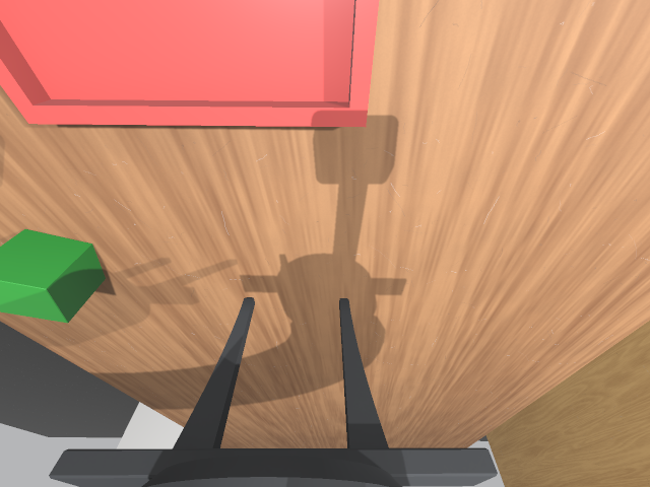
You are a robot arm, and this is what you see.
the cube at (47, 275) distance from lens: 16.0 cm.
point (169, 127) distance from lens: 12.9 cm.
point (122, 53) distance from lens: 10.6 cm.
